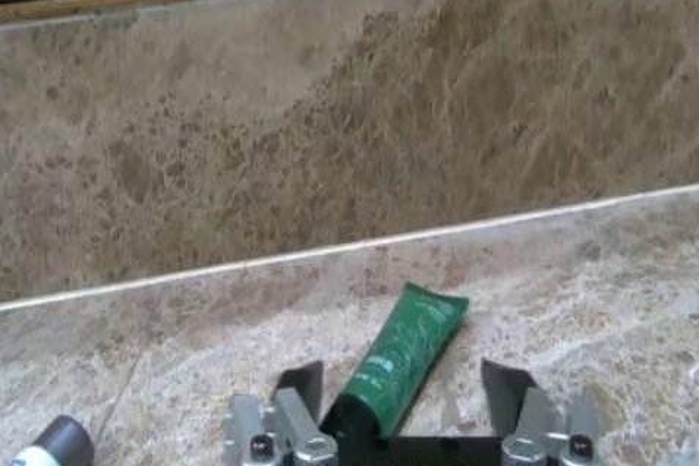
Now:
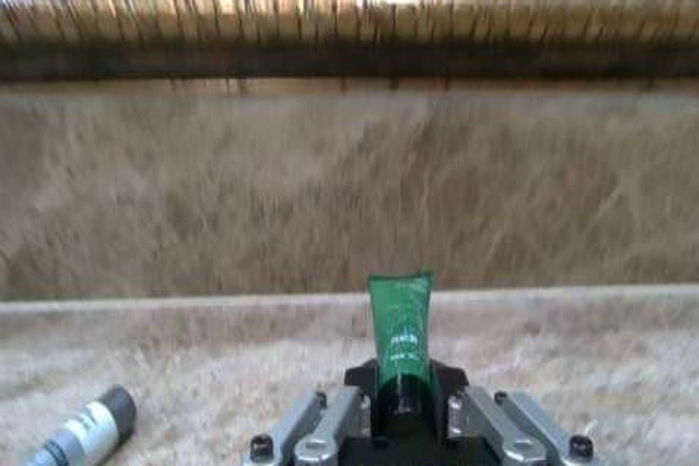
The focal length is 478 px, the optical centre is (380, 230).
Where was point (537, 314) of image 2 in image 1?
[591, 232]
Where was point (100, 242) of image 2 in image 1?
[31, 221]
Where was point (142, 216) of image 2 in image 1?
[83, 179]
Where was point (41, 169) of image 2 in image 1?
out of view
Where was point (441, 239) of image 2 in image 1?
[468, 156]
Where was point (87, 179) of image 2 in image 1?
[0, 140]
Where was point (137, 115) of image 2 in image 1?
[55, 43]
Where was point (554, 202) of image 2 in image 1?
[606, 91]
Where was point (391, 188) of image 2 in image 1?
[403, 99]
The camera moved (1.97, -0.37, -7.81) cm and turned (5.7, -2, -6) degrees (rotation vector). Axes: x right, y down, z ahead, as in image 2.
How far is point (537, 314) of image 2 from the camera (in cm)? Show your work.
Match in image 1: (591, 232)
Lens distortion: small, but non-square pixels can throw off triangulation
Depth ≈ 37.6 cm
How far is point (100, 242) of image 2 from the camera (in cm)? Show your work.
Match in image 1: (31, 221)
Lens distortion: small
Corrected for the turn = (31, 221) rotated by (-5.7, 2, 6) degrees = (56, 233)
Parallax in x = 56 - 100 = -44 px
Pixels from centre = 56 - 380 = -324 px
Depth = (focal length · move right - pixels from centre · move ahead) / parallax = (478 · 1.97 - (-324) · (-7.81)) / (-44) = (941.66 - 2530.44) / (-44) = -1588.78 / (-44) = 36.1 cm
